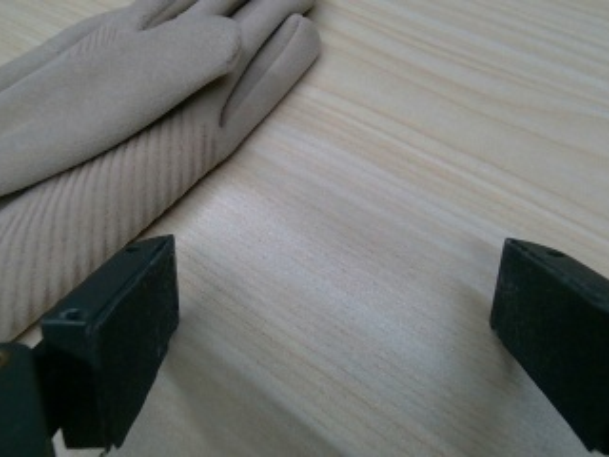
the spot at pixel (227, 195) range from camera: 123 millimeters
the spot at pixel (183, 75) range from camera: 122 millimeters
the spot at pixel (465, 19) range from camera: 162 millimeters
